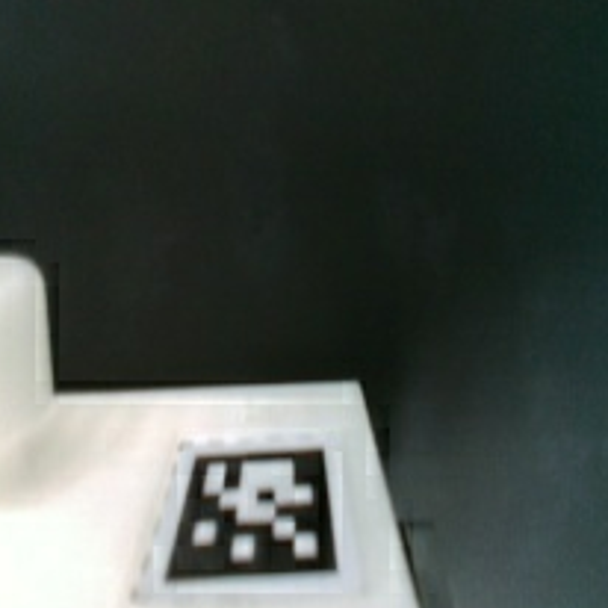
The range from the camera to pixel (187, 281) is nine centimetres.
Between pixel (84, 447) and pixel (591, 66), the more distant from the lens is pixel (591, 66).
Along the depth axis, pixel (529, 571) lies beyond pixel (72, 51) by two centimetres.
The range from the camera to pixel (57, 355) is nine centimetres.
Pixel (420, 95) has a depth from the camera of nine centimetres.
